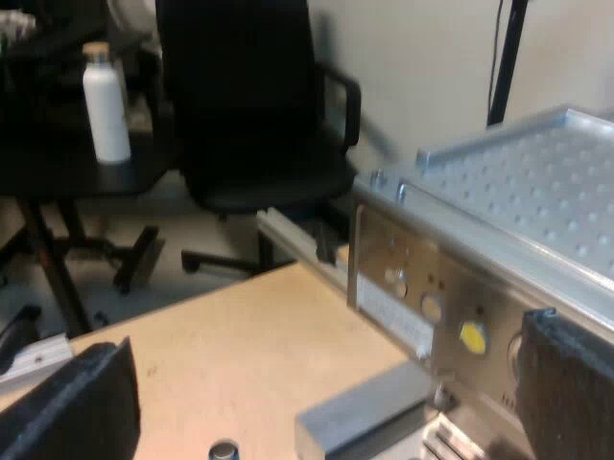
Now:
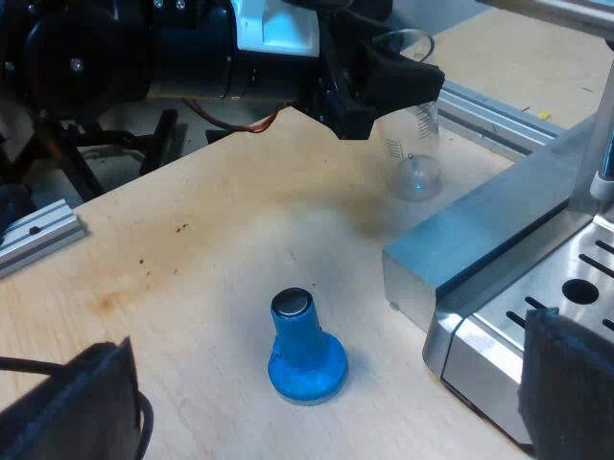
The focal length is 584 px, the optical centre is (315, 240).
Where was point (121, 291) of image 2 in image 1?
hidden
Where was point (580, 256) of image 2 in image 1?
[423, 441]
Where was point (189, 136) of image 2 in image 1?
[165, 252]
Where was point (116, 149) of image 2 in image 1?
[95, 254]
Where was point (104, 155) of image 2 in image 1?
[81, 257]
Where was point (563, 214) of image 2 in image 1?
[422, 407]
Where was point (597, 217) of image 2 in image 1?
[441, 414]
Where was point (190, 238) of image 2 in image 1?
[157, 380]
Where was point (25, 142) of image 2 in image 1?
[11, 235]
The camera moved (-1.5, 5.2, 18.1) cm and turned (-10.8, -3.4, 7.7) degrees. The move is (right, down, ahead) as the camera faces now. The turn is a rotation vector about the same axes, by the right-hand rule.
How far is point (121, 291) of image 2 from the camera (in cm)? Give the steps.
Same point in image 1: hidden, so can't triangulate
Depth ≈ 46.4 cm
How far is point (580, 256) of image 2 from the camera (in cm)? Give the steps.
Same point in image 1: (423, 441)
Lens distortion: small
Corrected for the turn = (423, 441) rotated by (10.8, 3.4, -7.7) degrees = (472, 308)
Parallax in x = 472 - 580 = -108 px
Pixels from centre = 472 - 315 = 157 px
Depth = (focal length × move right - pixels from centre × move ahead) / parallax = (584 × (-1.5) - 157 × 18.1) / (-108) = (-876 - 2841.7) / (-108) = -3717.7 / (-108) = 34.4 cm
